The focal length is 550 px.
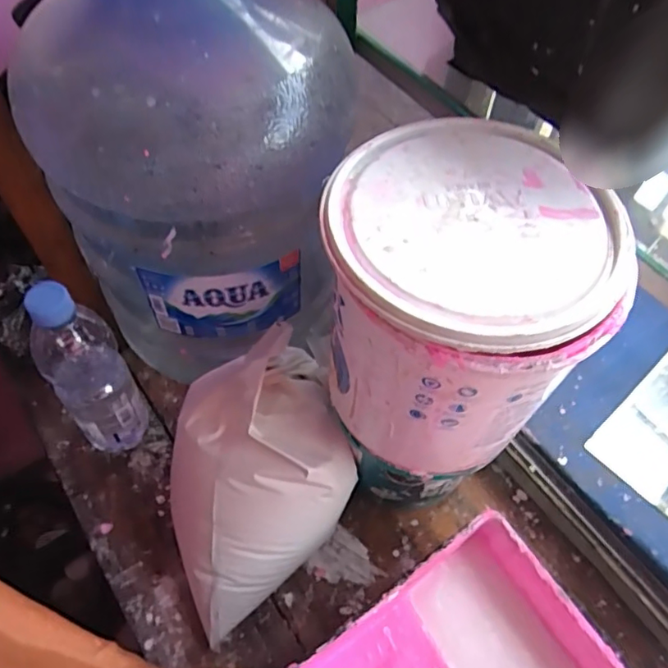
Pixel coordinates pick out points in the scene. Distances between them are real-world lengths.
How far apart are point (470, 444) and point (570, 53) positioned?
0.902 feet

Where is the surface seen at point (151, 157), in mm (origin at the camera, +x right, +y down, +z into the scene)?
(-117, -113, 354)

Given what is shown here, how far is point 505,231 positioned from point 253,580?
1.251 feet

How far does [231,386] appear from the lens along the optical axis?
19.61 inches

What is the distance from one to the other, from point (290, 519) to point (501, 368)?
282 millimetres

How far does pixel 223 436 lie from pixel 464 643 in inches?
11.28

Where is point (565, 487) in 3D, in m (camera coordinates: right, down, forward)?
(0.240, 0.158, 0.572)

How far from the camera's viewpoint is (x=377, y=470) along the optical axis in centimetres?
51.3

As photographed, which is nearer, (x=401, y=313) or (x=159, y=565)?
(x=401, y=313)

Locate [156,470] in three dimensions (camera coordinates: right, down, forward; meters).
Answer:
(-0.194, 0.149, 0.604)

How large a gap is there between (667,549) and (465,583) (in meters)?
0.197

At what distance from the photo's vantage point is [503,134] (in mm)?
372

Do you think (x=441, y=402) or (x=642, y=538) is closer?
(x=441, y=402)

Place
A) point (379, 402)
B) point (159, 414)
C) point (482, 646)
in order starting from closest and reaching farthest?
point (379, 402), point (482, 646), point (159, 414)

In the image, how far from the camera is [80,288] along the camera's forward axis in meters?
0.547

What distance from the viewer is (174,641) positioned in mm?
517

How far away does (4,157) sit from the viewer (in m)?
0.420

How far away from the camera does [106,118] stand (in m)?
0.355

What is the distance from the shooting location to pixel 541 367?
11.48 inches

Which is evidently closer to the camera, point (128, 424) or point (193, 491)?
point (193, 491)

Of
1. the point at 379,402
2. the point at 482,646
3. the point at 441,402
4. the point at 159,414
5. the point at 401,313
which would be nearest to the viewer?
the point at 401,313

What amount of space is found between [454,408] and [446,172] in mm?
148

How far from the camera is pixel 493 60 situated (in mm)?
421
